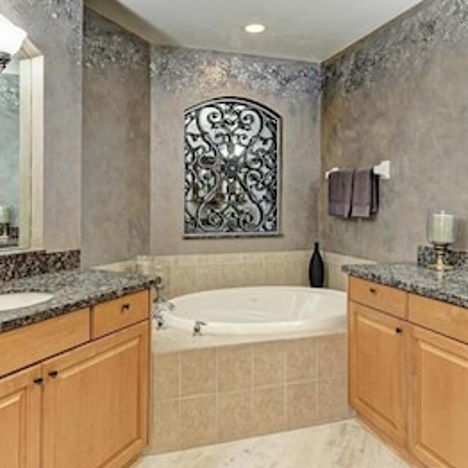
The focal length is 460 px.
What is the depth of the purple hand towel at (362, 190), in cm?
333.0
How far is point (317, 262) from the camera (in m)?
3.858
